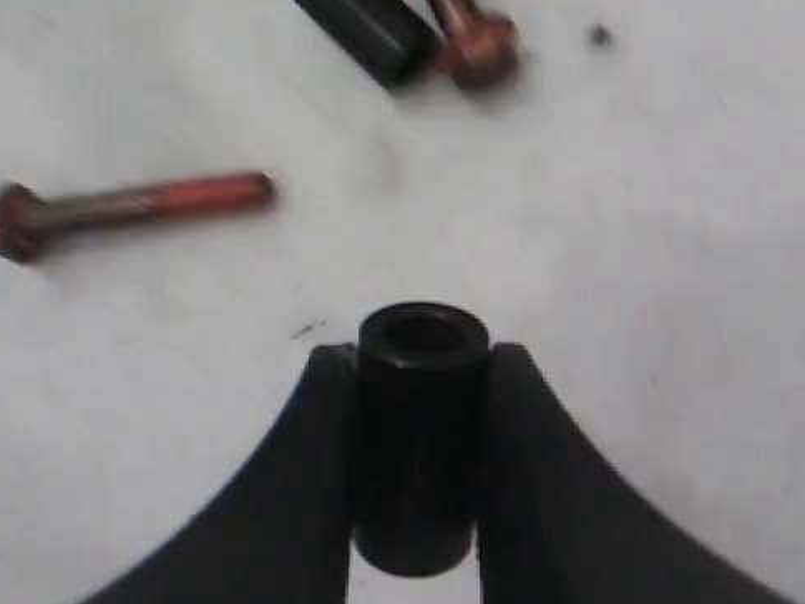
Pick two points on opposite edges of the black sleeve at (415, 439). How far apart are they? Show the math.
Physical size ≈ 3.5 cm
Opposite edges: (400, 574), (431, 302)
Size in the image = √((431 − 400)² + (574 − 302)²) = 274 px
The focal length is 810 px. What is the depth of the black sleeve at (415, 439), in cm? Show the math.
Distance = focal length × physical size ÷ size in the image = 810 × 3.5 ÷ 274 = 10.3 cm
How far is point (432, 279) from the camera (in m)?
0.195
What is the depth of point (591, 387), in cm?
18.4
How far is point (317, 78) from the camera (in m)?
0.206
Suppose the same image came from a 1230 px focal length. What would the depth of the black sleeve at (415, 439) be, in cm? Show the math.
Distance = focal length × physical size ÷ size in the image = 1230 × 3.5 ÷ 274 = 15.7 cm
